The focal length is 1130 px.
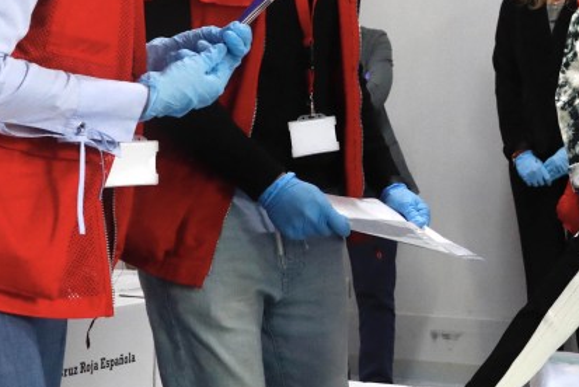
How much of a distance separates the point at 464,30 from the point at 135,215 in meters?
3.01

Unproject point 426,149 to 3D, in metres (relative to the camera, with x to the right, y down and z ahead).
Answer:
(0.54, -0.17, 4.44)

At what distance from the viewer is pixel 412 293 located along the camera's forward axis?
4.51 m

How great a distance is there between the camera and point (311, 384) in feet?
5.16

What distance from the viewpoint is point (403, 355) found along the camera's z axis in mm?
4516

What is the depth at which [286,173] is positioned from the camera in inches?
57.3

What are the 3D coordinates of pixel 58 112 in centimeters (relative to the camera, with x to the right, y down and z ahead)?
(-21, -8, 107)

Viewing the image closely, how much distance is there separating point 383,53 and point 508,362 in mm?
2546

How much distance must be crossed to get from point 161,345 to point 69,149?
45 cm

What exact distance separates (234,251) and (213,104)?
7.5 inches

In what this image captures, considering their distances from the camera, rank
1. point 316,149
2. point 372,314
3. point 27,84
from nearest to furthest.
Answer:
point 27,84 → point 316,149 → point 372,314

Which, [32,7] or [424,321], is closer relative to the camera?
[32,7]

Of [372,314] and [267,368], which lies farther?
[372,314]

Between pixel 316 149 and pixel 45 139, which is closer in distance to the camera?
pixel 45 139

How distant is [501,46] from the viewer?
3.67m

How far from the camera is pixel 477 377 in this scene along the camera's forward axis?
54.8 inches

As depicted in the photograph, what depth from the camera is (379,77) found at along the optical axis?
149 inches

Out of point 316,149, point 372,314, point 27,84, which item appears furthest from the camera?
point 372,314

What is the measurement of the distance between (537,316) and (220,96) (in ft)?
1.62

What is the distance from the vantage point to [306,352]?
1562mm

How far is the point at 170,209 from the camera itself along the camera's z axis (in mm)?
1472

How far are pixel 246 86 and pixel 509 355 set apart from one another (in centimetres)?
48

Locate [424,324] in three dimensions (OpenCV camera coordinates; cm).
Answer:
(53, 52, 448)
